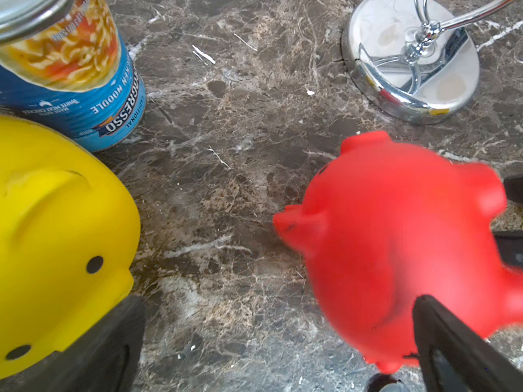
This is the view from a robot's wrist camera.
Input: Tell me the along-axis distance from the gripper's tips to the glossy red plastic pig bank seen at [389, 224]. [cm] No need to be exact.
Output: 4
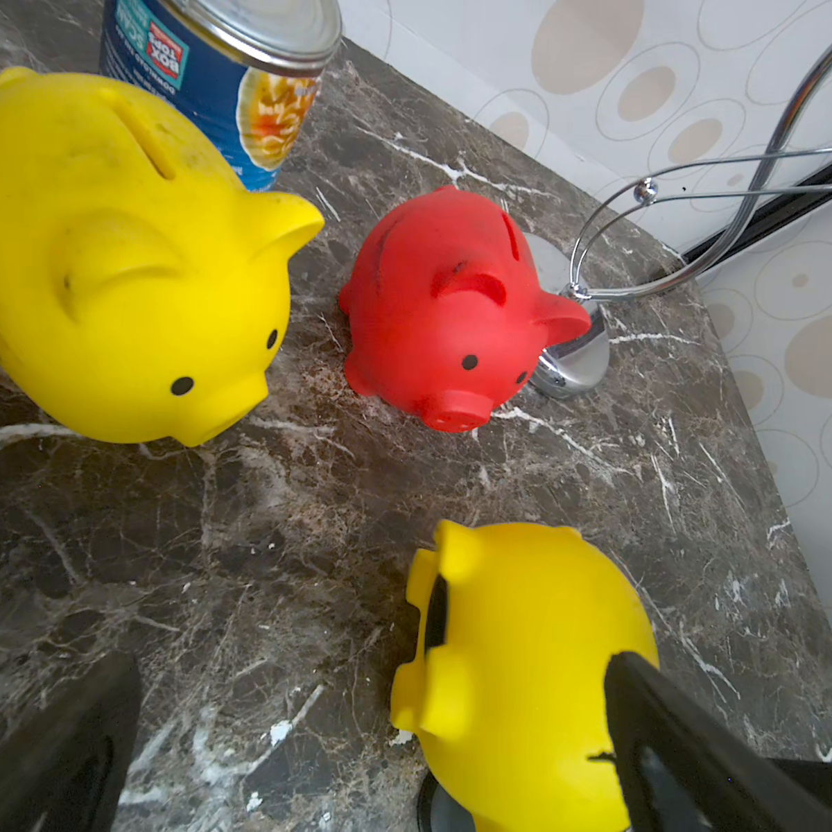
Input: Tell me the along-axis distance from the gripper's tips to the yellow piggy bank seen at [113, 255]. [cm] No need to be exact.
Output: 5
